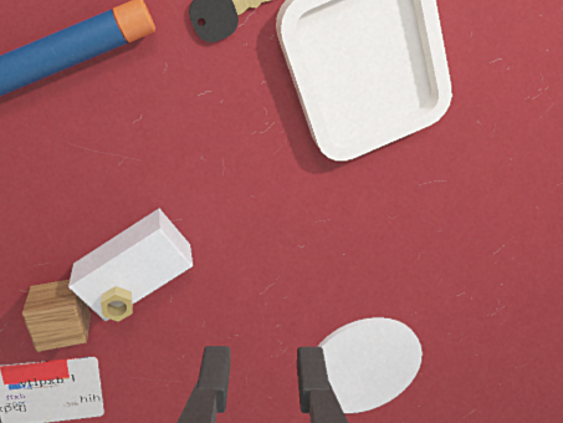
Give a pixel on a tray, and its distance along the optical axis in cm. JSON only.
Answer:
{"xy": [367, 55], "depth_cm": 28.6}

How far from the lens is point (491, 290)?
39.4cm

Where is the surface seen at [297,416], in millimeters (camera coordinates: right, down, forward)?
(12, 160, 412)

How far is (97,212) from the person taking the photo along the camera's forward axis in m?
0.30

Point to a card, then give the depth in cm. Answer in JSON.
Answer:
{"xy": [30, 392], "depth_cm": 34.3}

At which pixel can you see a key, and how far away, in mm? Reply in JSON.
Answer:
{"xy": [229, 9], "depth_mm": 259}

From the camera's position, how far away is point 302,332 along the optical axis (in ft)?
1.22

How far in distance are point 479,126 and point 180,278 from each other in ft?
0.68

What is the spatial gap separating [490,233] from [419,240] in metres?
0.05

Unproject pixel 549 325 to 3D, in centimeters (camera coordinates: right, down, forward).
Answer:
(21.5, 9.1, 42.7)

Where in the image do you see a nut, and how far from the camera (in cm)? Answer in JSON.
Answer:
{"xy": [114, 310], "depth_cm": 29.4}

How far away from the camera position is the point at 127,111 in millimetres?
274

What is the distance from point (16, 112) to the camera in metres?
0.26

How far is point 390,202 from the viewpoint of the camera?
1.107 ft

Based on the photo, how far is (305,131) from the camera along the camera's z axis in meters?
0.30

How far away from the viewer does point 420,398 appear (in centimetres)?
43.5

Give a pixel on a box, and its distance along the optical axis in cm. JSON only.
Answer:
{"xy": [132, 261], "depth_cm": 28.7}

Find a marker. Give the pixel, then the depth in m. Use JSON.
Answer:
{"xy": [15, 69], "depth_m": 0.237}
